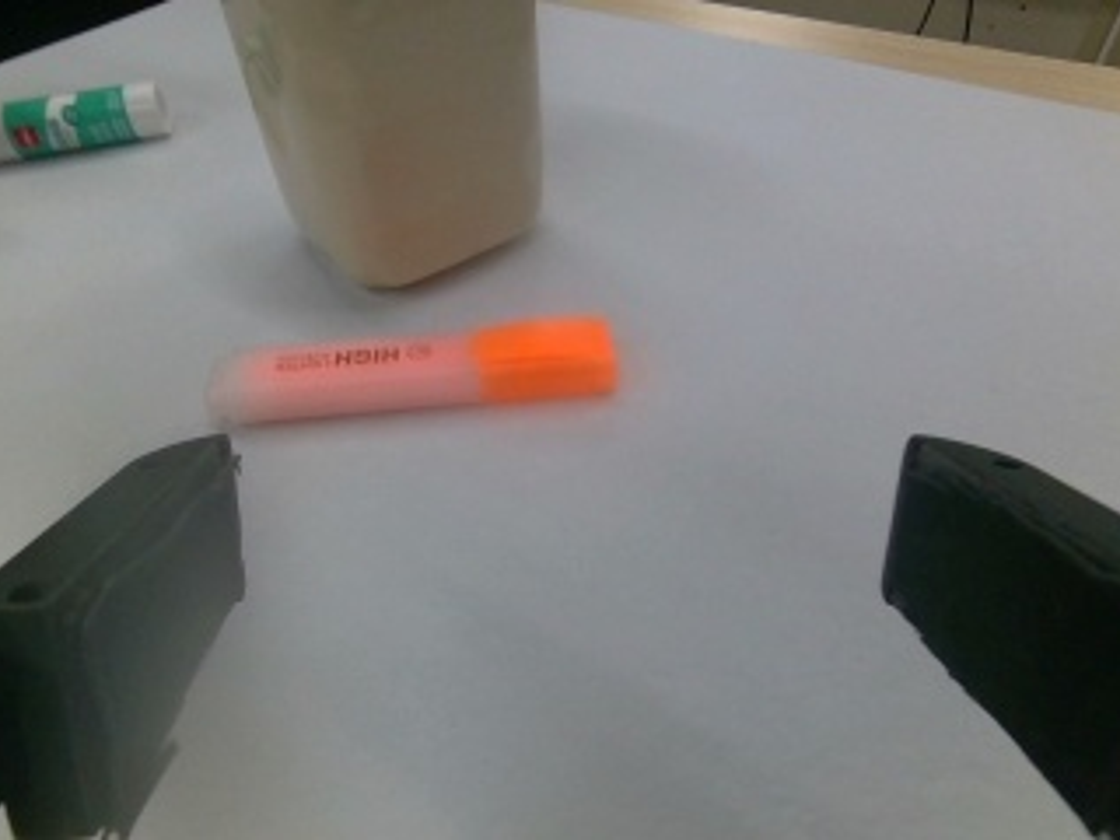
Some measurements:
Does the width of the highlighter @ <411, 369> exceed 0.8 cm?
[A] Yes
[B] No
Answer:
A
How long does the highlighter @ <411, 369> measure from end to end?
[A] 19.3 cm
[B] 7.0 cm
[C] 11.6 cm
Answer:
C
